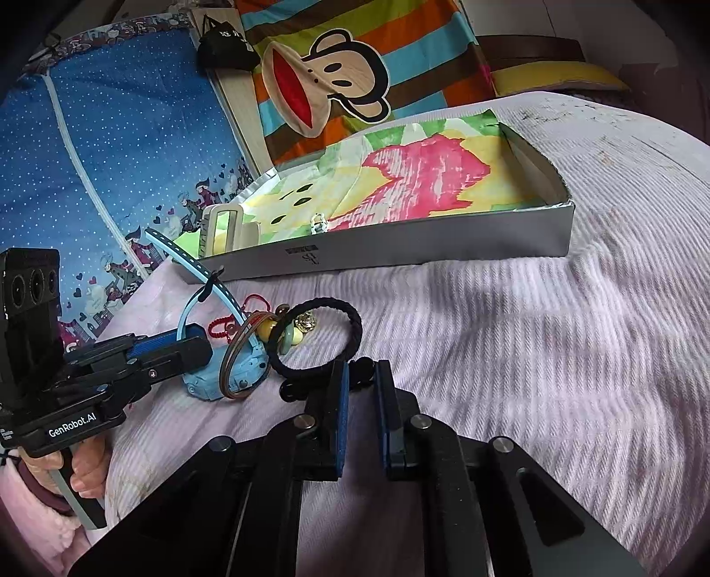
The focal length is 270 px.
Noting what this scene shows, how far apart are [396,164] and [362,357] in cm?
25.1

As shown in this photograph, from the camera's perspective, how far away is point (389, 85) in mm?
1117

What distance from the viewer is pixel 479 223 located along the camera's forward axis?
12.4 cm

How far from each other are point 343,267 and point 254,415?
0.350ft

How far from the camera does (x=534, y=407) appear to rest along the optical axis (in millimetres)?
78

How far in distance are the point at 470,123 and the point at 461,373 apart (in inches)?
12.35

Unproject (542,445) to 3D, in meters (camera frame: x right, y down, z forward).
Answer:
(0.064, 0.050, 0.067)

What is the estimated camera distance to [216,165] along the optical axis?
956 millimetres

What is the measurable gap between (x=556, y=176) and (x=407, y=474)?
184 mm

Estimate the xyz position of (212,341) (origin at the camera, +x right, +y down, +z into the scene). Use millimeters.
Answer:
(-109, 31, 184)

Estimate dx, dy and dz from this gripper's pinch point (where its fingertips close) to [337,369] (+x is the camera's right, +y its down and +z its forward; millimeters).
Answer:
(-9, -9, -24)

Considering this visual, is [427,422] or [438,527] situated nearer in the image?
[438,527]

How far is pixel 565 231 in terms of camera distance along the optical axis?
11.0 cm

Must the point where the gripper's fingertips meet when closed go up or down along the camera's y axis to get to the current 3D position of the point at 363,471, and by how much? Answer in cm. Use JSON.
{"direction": "down", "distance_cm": 2.5}

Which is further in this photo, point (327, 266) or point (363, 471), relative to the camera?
point (327, 266)

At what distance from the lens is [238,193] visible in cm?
107.5

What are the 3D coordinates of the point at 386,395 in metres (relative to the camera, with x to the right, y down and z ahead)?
(0.010, 0.033, 0.091)

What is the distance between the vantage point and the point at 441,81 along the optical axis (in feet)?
3.268

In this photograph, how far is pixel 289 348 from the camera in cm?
15.6

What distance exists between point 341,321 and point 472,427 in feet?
0.318

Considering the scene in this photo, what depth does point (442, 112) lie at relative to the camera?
0.395 m

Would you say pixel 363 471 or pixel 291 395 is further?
pixel 291 395

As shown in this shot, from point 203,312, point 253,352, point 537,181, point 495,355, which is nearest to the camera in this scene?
point 495,355

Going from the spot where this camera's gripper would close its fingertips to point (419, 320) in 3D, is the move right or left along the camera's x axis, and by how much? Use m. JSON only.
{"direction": "right", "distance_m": 0.030}

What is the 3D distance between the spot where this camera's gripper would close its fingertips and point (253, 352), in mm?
60

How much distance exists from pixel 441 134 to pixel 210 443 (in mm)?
364

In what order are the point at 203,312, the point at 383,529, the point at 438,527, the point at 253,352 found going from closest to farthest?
the point at 438,527 → the point at 383,529 → the point at 253,352 → the point at 203,312
